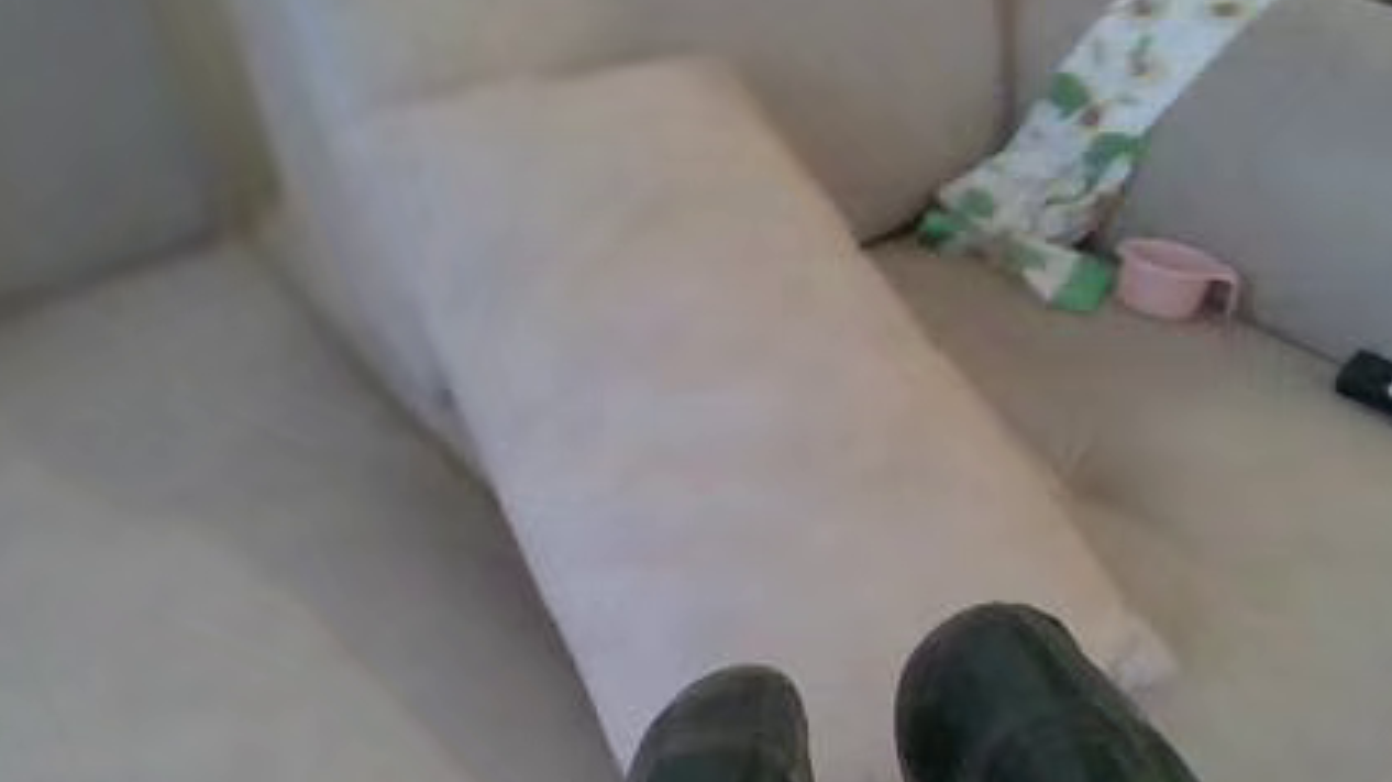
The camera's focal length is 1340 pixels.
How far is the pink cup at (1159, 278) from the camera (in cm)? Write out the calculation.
True size ≈ 9.1 cm
Edges: (1117, 272), (1238, 290)
Size in pixels = √((1238 − 1117)² + (290 − 272)²) = 122 px
Depth = focal length × true size / size in pixels = 1340 × 9.1 / 122 = 100.0 cm
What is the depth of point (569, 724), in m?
0.697
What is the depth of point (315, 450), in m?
0.918
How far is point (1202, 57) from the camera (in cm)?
103.4
